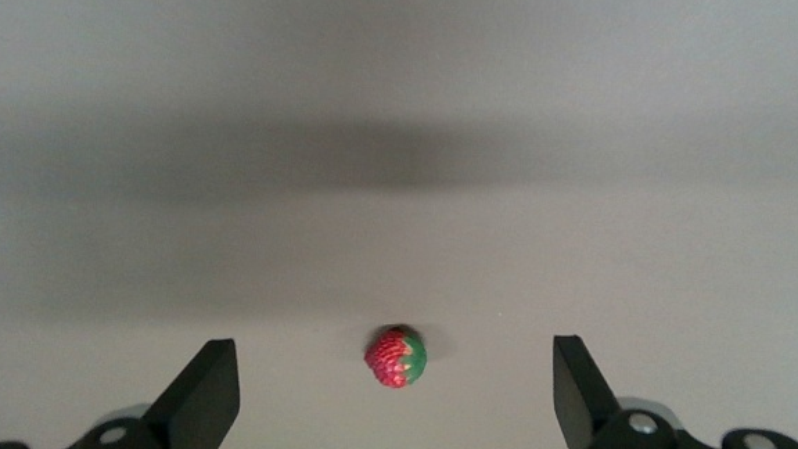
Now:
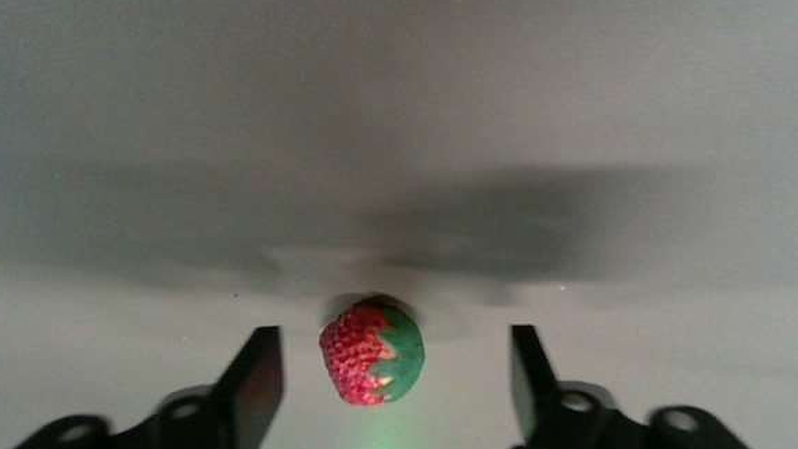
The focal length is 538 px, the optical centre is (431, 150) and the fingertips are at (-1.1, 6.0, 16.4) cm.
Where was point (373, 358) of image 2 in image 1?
[400, 354]
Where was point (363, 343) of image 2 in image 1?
[394, 346]
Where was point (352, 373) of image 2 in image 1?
[388, 363]
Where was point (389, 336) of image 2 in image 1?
[409, 341]
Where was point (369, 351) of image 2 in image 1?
[398, 350]
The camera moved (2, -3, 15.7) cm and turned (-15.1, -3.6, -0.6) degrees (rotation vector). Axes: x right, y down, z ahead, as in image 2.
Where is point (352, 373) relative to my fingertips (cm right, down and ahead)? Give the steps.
In image 1: (388, 363)
Lens distortion: small
With the camera's turn undone = (388, 363) rotated by (15.1, 3.6, 0.6) degrees = (422, 211)
Parallax in y = 211 - 373 = -162 px
Pixels from centre = 211 - 150 = 61 px
Depth = (focal length * move down - pixels from centre * move ahead) / parallax = (538 * (-3) - 61 * 15.7) / (-162) = (-1614 - 957.7) / (-162) = -2571.7 / (-162) = 15.9 cm
Right of the camera = (x - centre x) * depth / focal length = (352 - 431) * 15.9 / 538 = -2.3 cm
Down from the camera = (y - centre y) * depth / focal length = (373 - 150) * 15.9 / 538 = 6.6 cm
From the fingertips = (right, down, depth) - fingertips = (-2.3, 6.6, 15.9) - (-1.1, 6.0, 16.4) = (-1.2, 0.6, -0.5) cm
Between the fingers? yes
